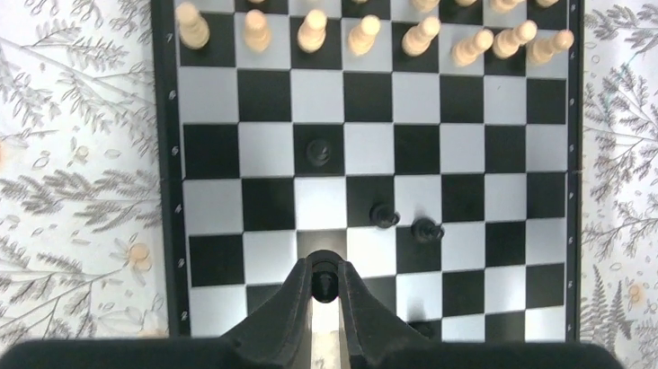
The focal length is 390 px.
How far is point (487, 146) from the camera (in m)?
0.256
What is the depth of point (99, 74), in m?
0.226
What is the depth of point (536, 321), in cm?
27.1
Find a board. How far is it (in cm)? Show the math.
Pixel: (460, 148)
Endpoints: (162, 170), (579, 170)
Size in pixels = 579 − 162 = 417 px
Physical size ≈ 27.6 cm
Depth = focal length × physical size / size in pixels = 390 × 27.6 / 417 = 25.8 cm
